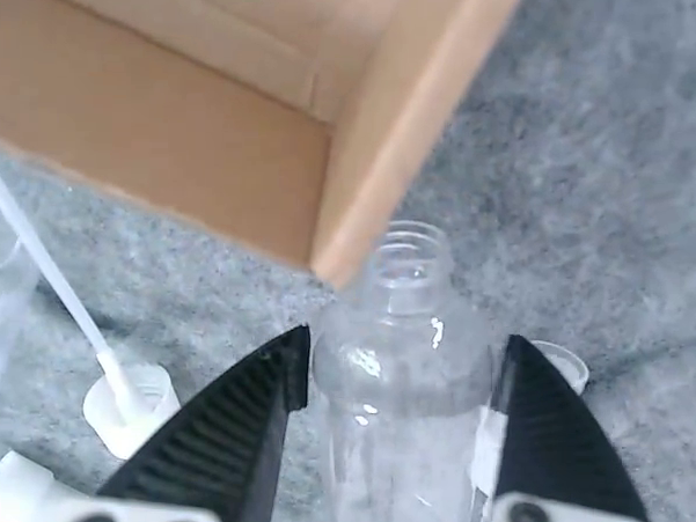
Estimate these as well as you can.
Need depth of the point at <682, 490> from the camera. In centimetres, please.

Around 16.8 centimetres.

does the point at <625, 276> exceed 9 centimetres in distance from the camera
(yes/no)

Yes

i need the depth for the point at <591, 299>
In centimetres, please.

Around 13.6 centimetres.

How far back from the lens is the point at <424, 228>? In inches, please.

I'd say 5.0 inches.

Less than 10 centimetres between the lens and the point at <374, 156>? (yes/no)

Yes

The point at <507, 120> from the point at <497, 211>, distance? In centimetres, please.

~2.2 centimetres

